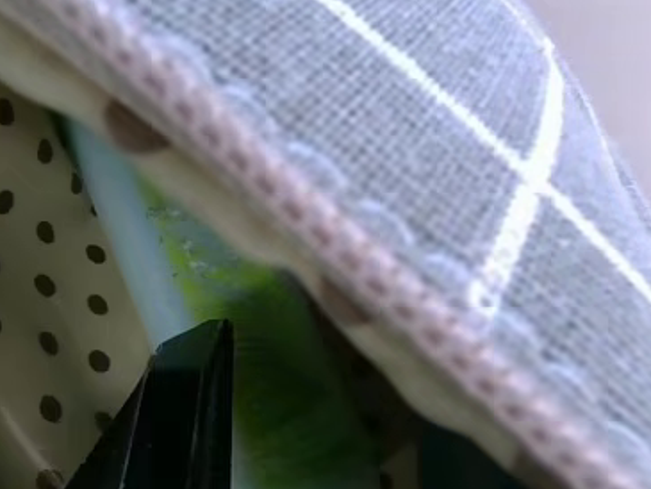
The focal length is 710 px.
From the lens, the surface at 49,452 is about 90 mm away.
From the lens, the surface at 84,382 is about 96 mm away.
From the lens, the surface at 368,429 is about 101 mm away.
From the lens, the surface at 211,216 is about 60 mm away.
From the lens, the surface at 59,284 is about 96 mm away.
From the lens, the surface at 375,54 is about 63 mm away.
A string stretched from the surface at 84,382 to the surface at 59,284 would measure 14 mm.
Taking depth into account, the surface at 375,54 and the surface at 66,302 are 58 mm apart.
